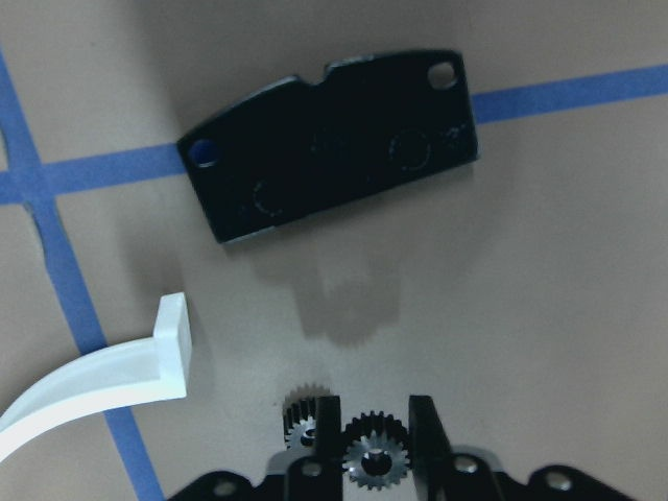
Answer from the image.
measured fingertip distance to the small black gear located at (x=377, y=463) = 1.3 cm
